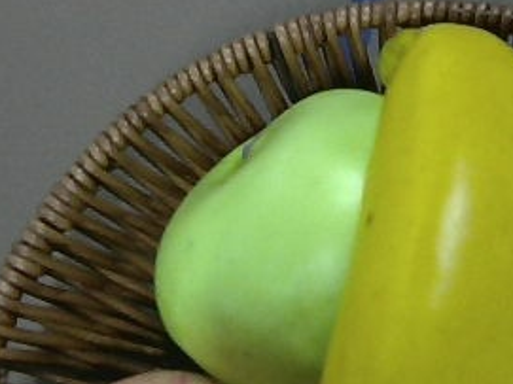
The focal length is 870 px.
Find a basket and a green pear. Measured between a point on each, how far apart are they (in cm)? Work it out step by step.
Basket: pixel (69, 324), depth ≈ 23.0 cm
Green pear: pixel (258, 243), depth ≈ 18.3 cm
Offset across the image ≈ 6.1 cm
Depth offset = 23.0 - 18.3 = 4.7 cm
Distance = √(offset across the image² + depth offset²) = √(6.1² + 4.7²) = 7.7 cm
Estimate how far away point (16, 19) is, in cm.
27.8
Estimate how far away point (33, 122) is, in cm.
27.1
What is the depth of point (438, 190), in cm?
12.6
